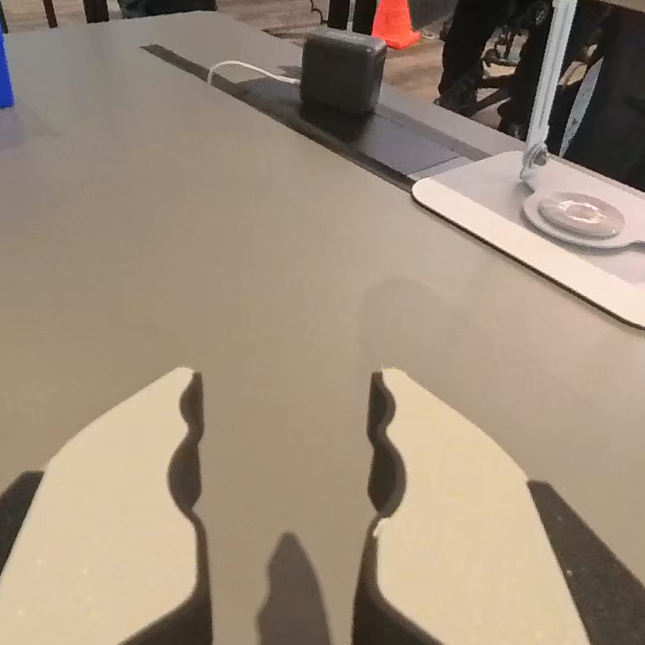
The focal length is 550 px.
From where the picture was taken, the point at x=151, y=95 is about 59 centimeters away.
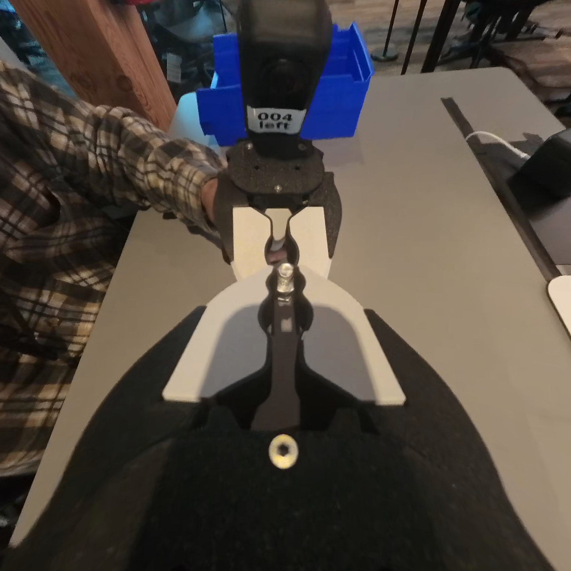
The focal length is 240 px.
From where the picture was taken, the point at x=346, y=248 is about 34 centimeters away.
